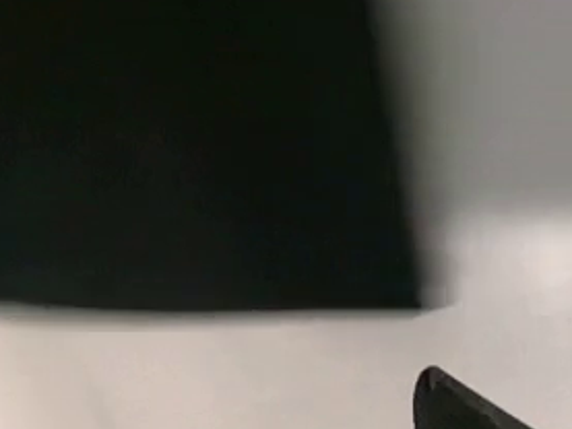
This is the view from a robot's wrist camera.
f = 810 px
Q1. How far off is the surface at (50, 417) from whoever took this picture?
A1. The depth is 0.247 m.

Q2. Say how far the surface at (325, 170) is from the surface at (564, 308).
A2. Around 0.061 m.

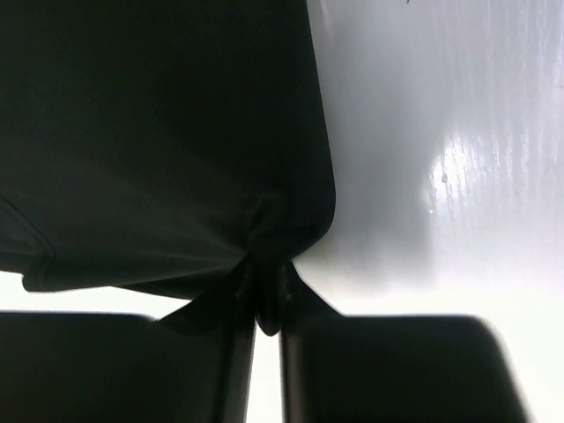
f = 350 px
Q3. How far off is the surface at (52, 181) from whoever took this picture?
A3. The depth is 0.152 m.

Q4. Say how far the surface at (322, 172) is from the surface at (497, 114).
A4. Around 0.052 m.

